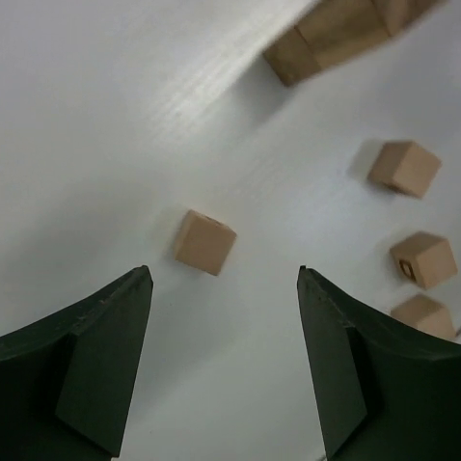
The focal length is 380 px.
- In this picture, the cube near (423,257) is left of the gripper or right? Answer in a sentence.
- In the photo, the cube near (423,257) is found to the right of the gripper.
- In a straight line, how far is the tan block near (204,241) from the fingertips? Reply in plain English.
- Straight-line range from the fingertips to the tan block near (204,241): 8.3 cm.
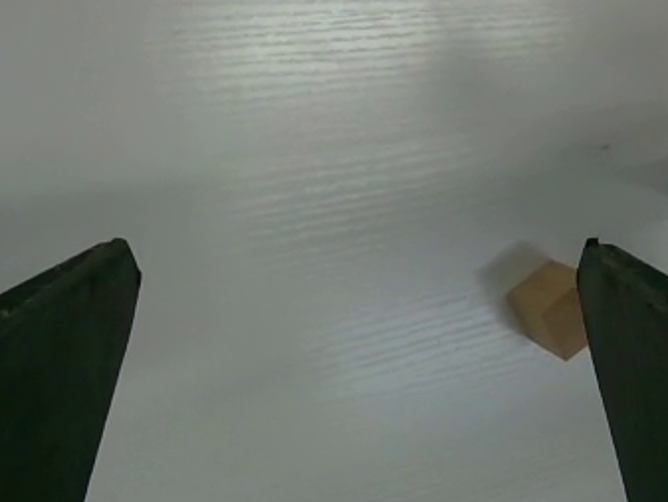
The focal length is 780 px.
- In this picture, the tan block near (546,298) is left of the gripper or right? Answer in a sentence.
- In the photo, the tan block near (546,298) is found to the right of the gripper.
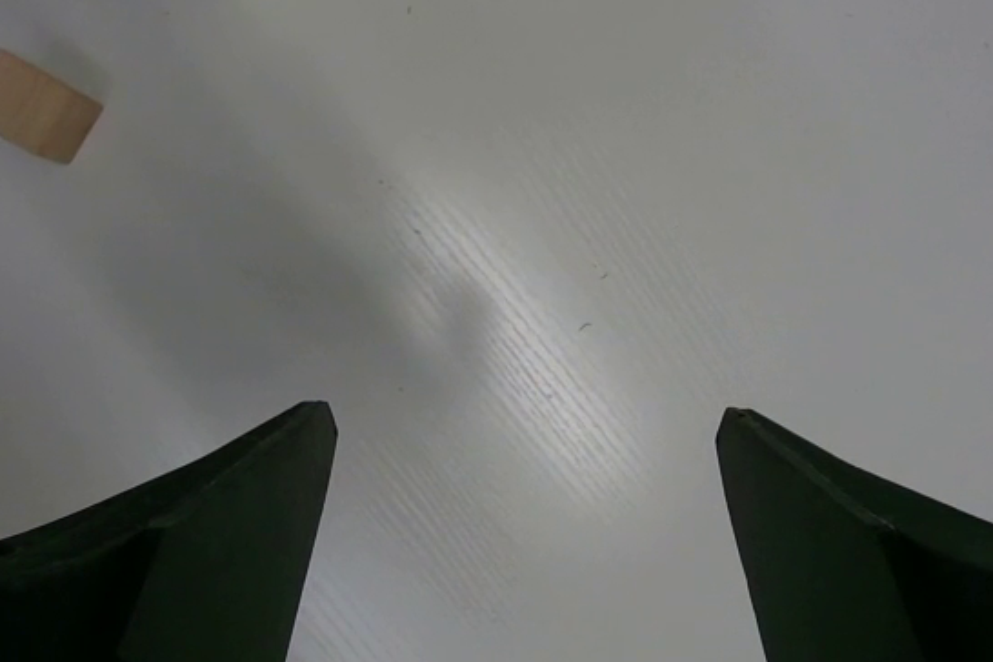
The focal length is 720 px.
- In this picture, the tan wood block near (17,100) is left of the gripper or right? Answer in a sentence.
- In the photo, the tan wood block near (17,100) is found to the left of the gripper.
